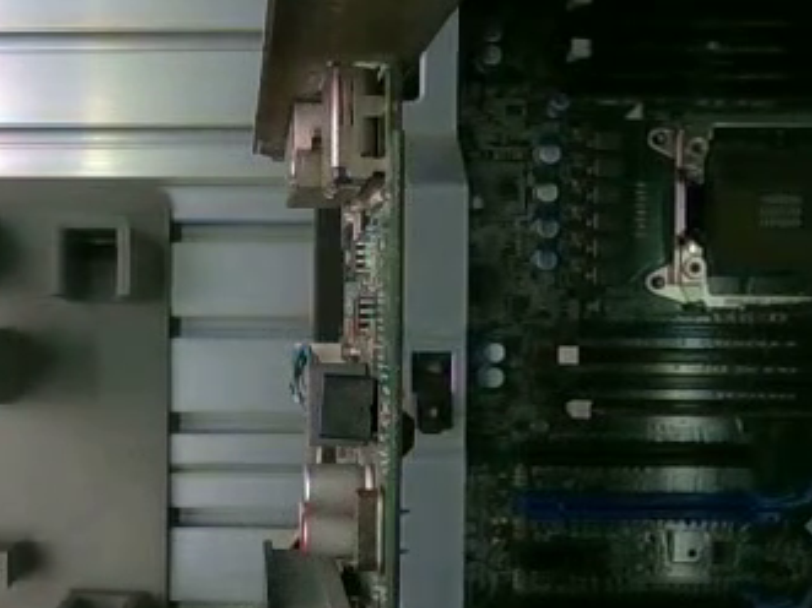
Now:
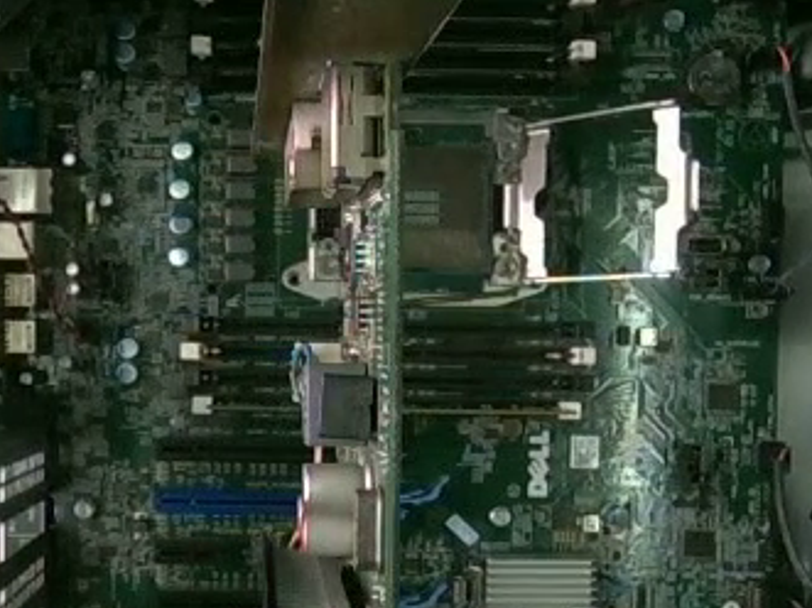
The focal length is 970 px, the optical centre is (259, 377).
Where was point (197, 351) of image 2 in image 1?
[575, 356]
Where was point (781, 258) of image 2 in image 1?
out of view
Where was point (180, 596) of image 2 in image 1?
[540, 602]
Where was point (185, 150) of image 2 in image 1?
[554, 153]
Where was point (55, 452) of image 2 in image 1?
hidden
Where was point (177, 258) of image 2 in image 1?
[541, 262]
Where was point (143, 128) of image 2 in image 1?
[503, 131]
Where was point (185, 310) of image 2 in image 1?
[545, 314]
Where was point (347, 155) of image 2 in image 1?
moved
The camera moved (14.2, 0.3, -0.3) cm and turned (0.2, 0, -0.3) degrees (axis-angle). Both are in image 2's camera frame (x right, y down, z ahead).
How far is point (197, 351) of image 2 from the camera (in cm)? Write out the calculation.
Match in image 1: (575, 356)
Lens distortion: small
Without the rotation = (575, 356) rotated by (-0.2, 0, 0.3) degrees = (575, 361)
Shift in x = 575 - 197 = 378 px
Pixels from centre = 575 - 259 = 316 px
Depth = (focal length * move right - pixels from centre * move ahead) / shift = (970 * 14.2 - 316 * (-0.3)) / 378 = (13774 - (-94.8)) / 378 = 13868.8 / 378 = 36.7 cm
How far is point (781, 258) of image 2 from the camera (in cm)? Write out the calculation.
Match in image 1: out of view, so can't triangulate
Estimated depth: about 37.4 cm
